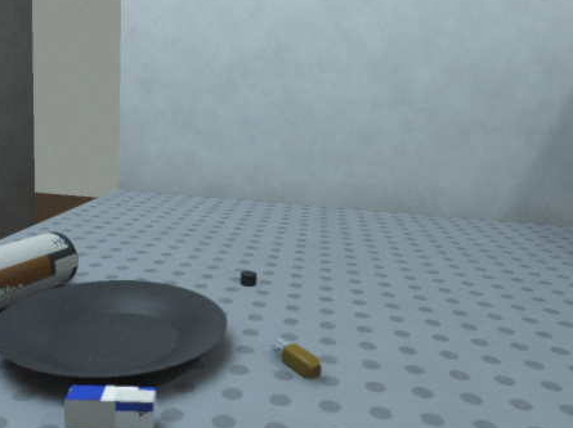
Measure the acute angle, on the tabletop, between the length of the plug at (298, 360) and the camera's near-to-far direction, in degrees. 39 deg
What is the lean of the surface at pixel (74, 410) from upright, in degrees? 0 deg
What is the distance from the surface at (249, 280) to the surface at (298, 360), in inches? 7.1in
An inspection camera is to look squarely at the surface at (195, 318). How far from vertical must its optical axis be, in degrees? 25 deg
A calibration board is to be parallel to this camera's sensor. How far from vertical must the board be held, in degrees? 12 deg
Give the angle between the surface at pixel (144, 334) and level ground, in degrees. 0 deg
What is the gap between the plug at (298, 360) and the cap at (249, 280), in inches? 5.7in
